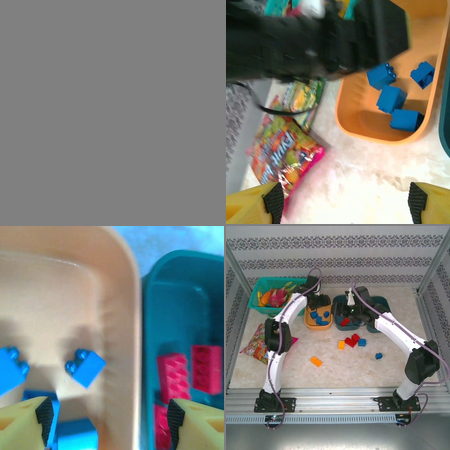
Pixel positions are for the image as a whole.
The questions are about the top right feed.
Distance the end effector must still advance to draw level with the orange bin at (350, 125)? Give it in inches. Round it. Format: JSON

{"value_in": 10}

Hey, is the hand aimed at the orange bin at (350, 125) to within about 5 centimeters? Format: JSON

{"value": false}

